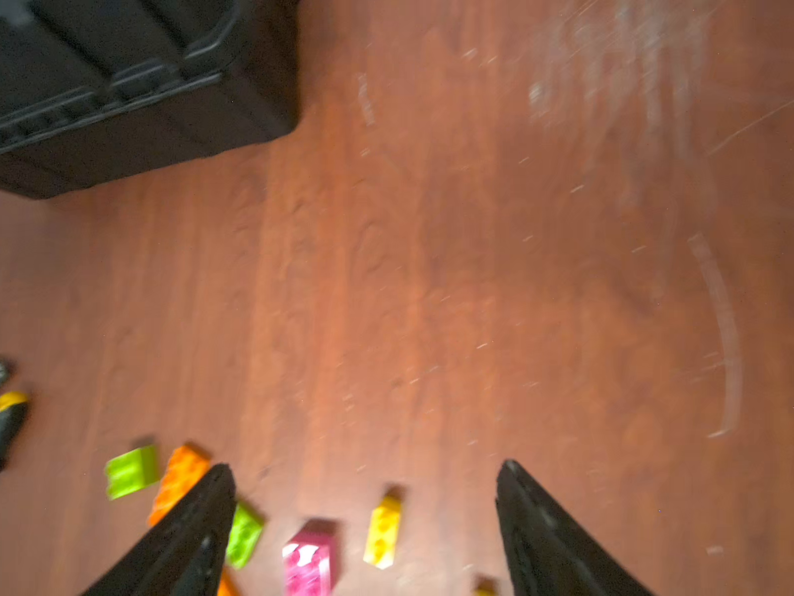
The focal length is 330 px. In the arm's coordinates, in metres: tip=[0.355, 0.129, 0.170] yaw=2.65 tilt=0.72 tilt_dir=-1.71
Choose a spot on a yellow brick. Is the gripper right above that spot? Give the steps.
Yellow brick: pixel (384, 532)
Spot straight below the gripper: (432, 413)
Error right in the picture ~ -0.034 m
Error up in the picture ~ -0.074 m
Picture right, in the arm's axes = (cos(yaw), sin(yaw)) = (cos(2.65), sin(2.65)) = (-0.882, 0.472)
Picture up, in the arm's axes = (-sin(yaw), cos(yaw)) = (-0.472, -0.882)
Move = error right * picture right + error up * picture up = -0.034 * (-0.882, 0.472) + (-0.074) * (-0.472, -0.882) = (0.065, 0.049) m
New position = tip + move = (0.355, 0.129) + (0.065, 0.049) = (0.420, 0.178) m
Length of the move = sqrt(0.065**2 + 0.049**2) = 0.081 m
Lined up (within 0.02 m)? 0.081 >= 0.02, so no
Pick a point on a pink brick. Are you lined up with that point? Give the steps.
Pink brick: pixel (309, 562)
Spot straight below the gripper: (432, 413)
Error right in the picture ~ -0.086 m
Error up in the picture ~ -0.095 m
Picture right, in the arm's axes = (cos(yaw), sin(yaw)) = (cos(2.65), sin(2.65)) = (-0.882, 0.472)
Picture up, in the arm's axes = (-sin(yaw), cos(yaw)) = (-0.472, -0.882)
Move = error right * picture right + error up * picture up = -0.086 * (-0.882, 0.472) + (-0.095) * (-0.472, -0.882) = (0.121, 0.043) m
New position = tip + move = (0.355, 0.129) + (0.121, 0.043) = (0.476, 0.172) m
Length of the move = sqrt(0.121**2 + 0.043**2) = 0.128 m
Lined up (within 0.02 m)? 0.128 >= 0.02, so no
